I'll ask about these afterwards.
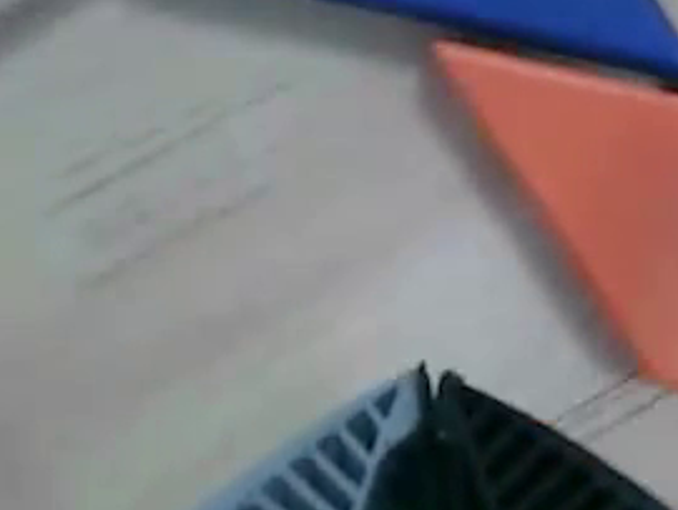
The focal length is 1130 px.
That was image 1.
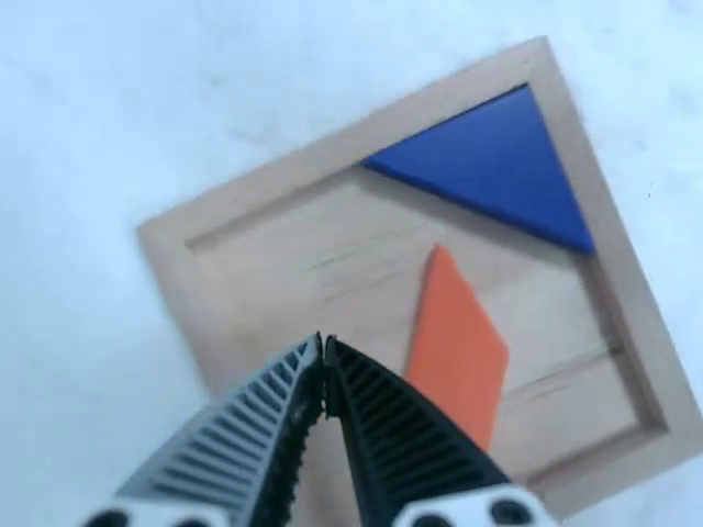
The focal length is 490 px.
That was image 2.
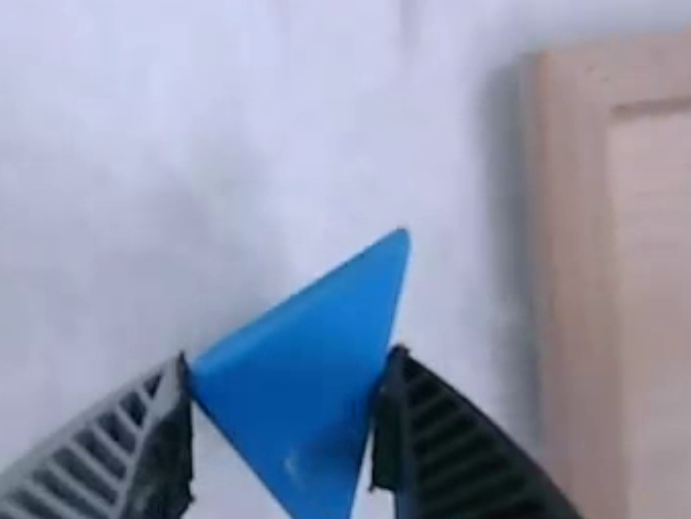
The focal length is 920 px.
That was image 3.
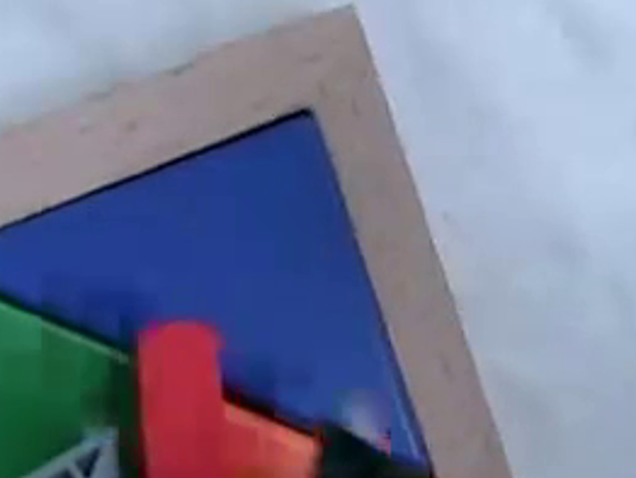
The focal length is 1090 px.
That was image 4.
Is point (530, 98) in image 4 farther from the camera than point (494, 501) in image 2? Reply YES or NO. YES
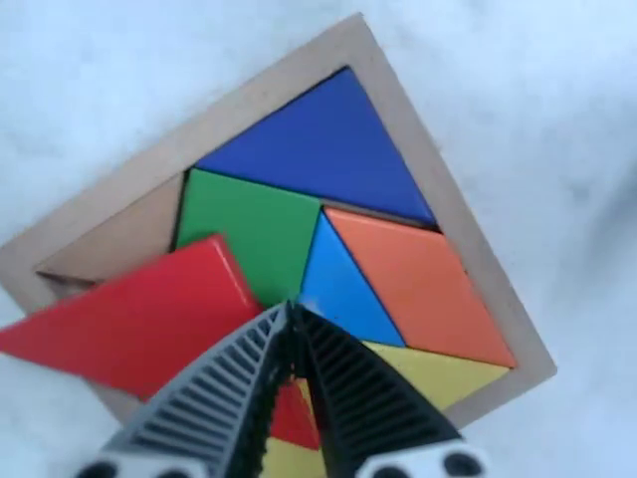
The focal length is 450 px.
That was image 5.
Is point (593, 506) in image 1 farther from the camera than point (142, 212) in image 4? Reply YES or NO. NO
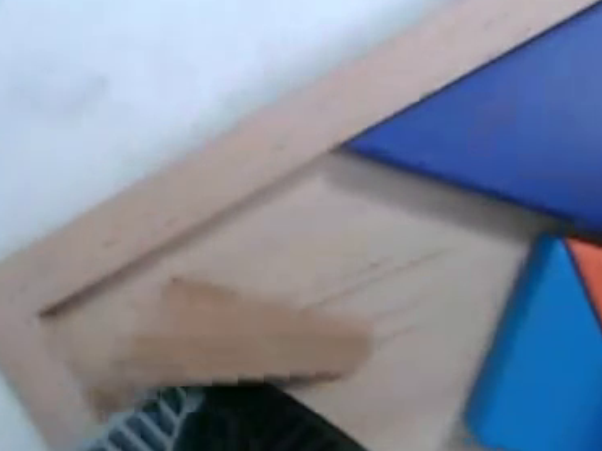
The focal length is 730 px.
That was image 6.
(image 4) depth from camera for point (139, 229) roughly 12.6 cm
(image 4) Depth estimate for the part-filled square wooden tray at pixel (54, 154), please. roughly 12.3 cm
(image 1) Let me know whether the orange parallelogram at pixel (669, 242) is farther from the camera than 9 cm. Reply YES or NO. YES
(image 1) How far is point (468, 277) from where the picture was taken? roughly 13.6 cm
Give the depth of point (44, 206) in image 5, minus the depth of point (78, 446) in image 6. 3.3 cm
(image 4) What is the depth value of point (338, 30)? roughly 13.0 cm
